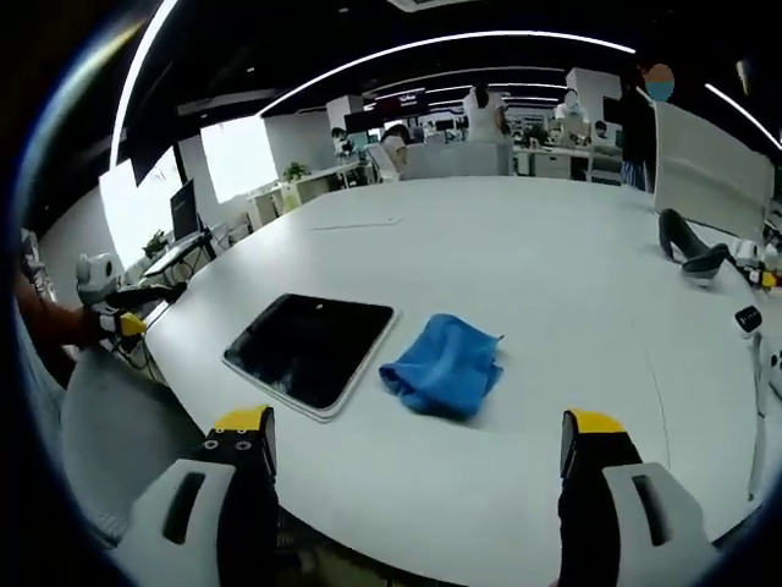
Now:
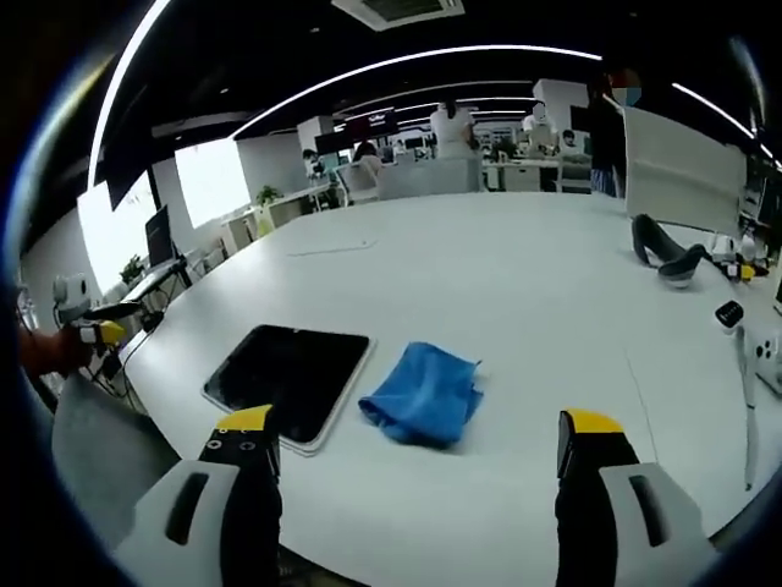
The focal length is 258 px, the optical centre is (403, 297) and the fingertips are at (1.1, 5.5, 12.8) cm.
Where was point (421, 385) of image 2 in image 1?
[441, 357]
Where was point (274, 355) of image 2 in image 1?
[297, 322]
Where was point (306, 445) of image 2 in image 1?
[323, 411]
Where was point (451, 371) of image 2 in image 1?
[472, 344]
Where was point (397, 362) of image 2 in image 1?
[420, 333]
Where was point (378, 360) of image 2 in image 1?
[401, 330]
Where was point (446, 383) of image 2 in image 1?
[466, 356]
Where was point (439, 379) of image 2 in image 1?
[459, 352]
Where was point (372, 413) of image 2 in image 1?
[391, 382]
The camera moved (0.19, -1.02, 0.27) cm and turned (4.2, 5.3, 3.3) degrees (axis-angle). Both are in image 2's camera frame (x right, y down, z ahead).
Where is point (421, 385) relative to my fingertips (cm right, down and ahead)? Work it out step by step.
In image 1: (441, 357)
Lens distortion: too large to triangulate
Estimated depth ≈ 22.9 cm
Right of the camera ≈ 1.6 cm
Down from the camera ≈ 8.1 cm
From the fingertips = (right, down, depth) − fingertips = (1.6, 8.1, 22.9) − (1.1, 5.5, 12.8) = (0.5, 2.6, 10.1) cm
Would the fingertips close on that exact spot? no
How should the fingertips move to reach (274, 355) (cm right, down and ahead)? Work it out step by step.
In image 1: (297, 322)
Lens distortion: too large to triangulate
Estimated depth ≈ 31.7 cm
Right of the camera ≈ -17.9 cm
Down from the camera ≈ 8.0 cm
From the fingertips = (right, down, depth) − fingertips = (-17.9, 8.0, 31.7) − (1.1, 5.5, 12.8) = (-19.0, 2.5, 18.9) cm
Would the fingertips close on that exact spot? no
